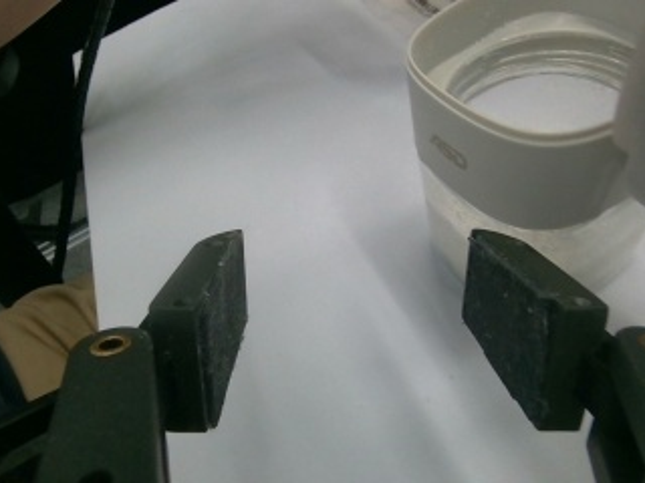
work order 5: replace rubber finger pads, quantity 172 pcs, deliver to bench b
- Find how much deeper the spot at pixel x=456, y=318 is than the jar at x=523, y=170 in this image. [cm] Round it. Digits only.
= 8
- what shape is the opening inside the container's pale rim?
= round
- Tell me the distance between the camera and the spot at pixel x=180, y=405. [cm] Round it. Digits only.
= 7
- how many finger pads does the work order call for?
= it calls for 172 pcs.
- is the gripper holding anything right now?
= no, its jaws are open with nothing between them.
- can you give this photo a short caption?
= open gripper near a clear container
